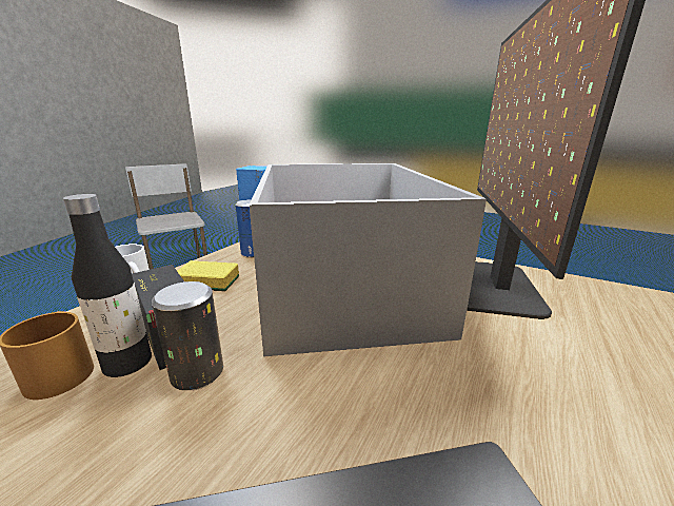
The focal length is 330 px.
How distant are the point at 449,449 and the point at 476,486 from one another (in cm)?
3.7

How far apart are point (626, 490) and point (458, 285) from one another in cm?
25.6

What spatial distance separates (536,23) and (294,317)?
586 mm

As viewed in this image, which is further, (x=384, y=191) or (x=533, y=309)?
(x=384, y=191)

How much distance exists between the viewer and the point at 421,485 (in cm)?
28.9

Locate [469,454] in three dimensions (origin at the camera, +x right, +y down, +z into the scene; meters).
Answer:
(0.128, 0.196, 0.316)

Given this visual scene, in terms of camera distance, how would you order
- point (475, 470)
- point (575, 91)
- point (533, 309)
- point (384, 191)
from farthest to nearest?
point (384, 191) > point (533, 309) > point (575, 91) > point (475, 470)

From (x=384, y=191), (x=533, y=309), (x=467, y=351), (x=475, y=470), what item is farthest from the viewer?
(x=384, y=191)

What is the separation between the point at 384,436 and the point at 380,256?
20.9 centimetres

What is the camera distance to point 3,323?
2014 millimetres

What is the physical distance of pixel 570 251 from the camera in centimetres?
35.6

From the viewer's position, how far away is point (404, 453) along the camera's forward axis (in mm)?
329

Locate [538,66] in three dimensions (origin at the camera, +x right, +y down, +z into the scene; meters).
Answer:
(0.300, -0.277, 0.485)

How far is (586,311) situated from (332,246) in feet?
1.621

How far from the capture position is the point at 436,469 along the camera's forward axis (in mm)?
302

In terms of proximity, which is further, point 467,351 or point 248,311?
point 248,311

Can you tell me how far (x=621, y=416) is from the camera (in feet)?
1.222

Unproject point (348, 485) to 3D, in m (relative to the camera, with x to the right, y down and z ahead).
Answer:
(0.010, 0.206, 0.289)

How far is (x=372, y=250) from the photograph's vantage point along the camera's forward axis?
426mm

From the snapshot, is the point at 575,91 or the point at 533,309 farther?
the point at 533,309

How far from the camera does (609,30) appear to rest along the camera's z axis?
1.007 ft

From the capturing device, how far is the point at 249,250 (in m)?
0.790

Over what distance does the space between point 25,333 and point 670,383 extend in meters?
0.828
